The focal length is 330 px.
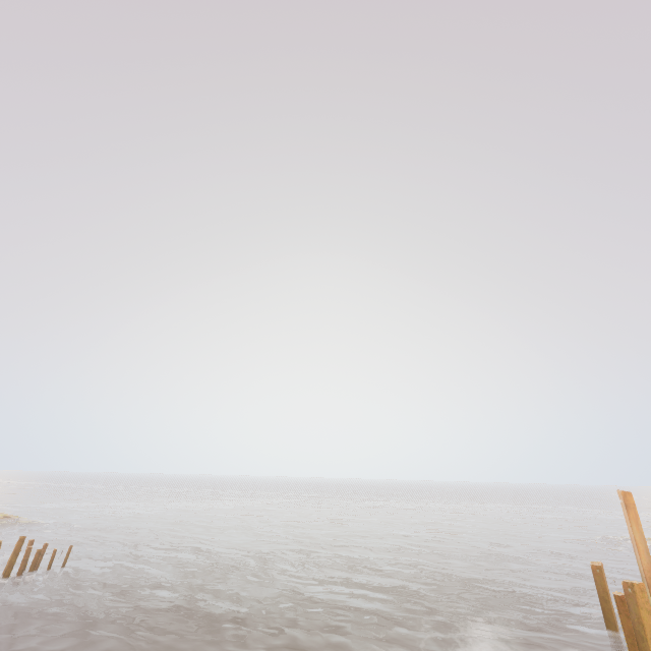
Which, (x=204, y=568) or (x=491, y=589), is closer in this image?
(x=491, y=589)

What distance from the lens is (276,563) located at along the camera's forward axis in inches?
1005

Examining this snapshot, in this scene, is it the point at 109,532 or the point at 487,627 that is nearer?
the point at 487,627

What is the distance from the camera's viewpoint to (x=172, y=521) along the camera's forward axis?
151 ft

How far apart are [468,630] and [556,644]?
349 centimetres

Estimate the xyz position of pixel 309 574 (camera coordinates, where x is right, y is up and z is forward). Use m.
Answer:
(-1.11, -17.45, 22.84)

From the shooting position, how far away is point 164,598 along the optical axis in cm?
1777

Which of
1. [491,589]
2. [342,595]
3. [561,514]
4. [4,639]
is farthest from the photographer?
[561,514]

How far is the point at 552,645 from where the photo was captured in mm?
13758

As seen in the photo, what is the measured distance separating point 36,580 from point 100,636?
11172 millimetres

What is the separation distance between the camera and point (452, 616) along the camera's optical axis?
16344mm

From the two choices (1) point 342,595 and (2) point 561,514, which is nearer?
(1) point 342,595

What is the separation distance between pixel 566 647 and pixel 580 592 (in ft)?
31.7

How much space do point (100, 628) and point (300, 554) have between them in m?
17.4

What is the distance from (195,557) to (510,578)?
2389 centimetres

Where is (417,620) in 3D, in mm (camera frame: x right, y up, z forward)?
(4463, -14326, 15781)

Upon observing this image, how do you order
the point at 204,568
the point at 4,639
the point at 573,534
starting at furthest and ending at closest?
the point at 573,534 > the point at 204,568 > the point at 4,639

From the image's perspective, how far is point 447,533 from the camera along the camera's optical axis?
136 feet

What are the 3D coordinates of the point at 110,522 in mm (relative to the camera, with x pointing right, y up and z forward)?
(-28792, -26342, 43562)

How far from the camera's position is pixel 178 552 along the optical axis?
91.8ft

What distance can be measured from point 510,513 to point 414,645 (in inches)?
2834

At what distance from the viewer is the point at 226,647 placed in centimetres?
1294

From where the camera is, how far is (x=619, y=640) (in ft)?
40.8
